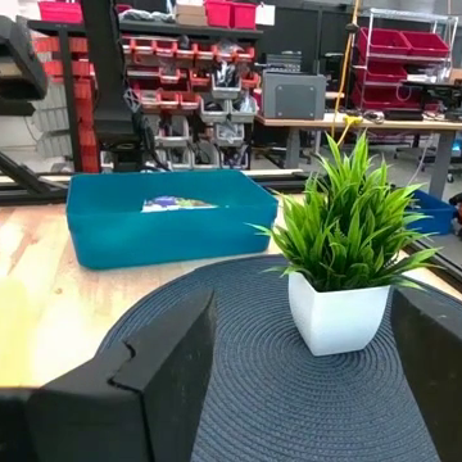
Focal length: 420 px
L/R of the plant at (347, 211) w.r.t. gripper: Right
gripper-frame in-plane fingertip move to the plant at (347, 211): 51 millimeters to the right; 39 millimeters down
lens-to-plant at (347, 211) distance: 316 millimeters
